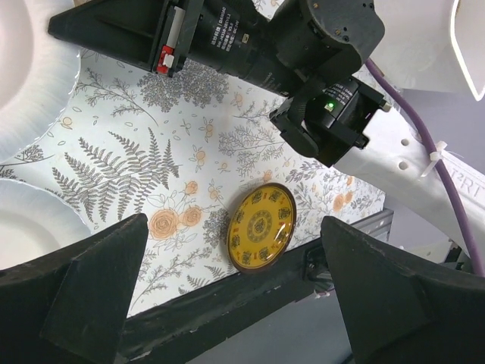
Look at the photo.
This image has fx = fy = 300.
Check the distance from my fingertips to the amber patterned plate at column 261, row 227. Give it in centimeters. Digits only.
34.4
